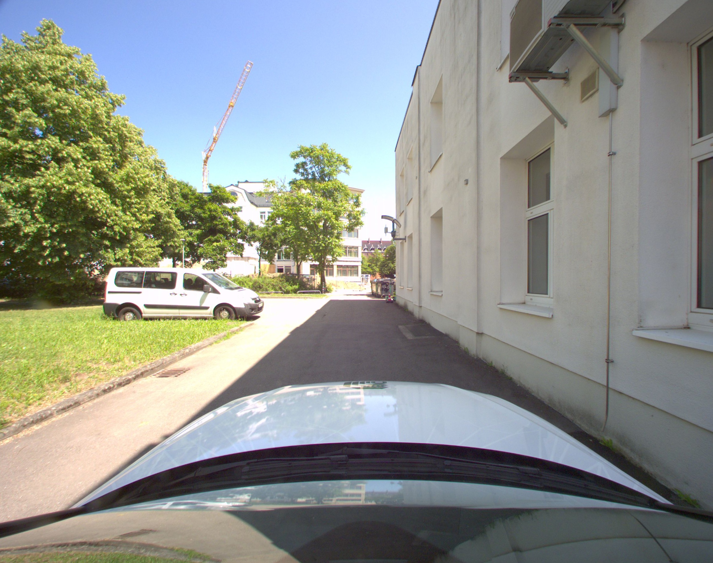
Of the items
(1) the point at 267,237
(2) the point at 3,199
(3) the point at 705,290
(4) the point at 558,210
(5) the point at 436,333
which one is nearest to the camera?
(3) the point at 705,290

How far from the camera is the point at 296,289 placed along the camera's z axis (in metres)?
25.4

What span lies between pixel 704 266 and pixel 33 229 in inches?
756

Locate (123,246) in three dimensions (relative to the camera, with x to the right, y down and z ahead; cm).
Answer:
(-1285, -176, 1444)

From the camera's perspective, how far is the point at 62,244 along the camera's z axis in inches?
473

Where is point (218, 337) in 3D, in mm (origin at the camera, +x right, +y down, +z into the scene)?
(-3508, 1395, 6565)

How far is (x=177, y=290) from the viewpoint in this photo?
29.2 ft

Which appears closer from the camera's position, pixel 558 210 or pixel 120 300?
pixel 558 210

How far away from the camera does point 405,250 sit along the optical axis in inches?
478

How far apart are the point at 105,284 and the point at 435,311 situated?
34.2ft

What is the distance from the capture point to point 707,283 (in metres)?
2.27

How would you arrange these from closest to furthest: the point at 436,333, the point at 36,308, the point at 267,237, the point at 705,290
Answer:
the point at 705,290
the point at 436,333
the point at 36,308
the point at 267,237

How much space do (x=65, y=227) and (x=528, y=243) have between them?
699 inches

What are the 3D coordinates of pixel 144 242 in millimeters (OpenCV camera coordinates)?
(-13591, -2326, 16673)

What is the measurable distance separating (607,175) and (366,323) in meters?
6.92

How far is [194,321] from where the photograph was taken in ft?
27.1

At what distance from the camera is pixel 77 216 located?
1244 cm

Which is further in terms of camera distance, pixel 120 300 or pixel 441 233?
pixel 120 300

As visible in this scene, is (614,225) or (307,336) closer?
(614,225)

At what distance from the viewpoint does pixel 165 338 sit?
6047mm

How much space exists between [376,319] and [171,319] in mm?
6699

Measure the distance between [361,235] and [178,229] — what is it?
40.5m

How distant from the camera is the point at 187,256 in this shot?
26686 millimetres
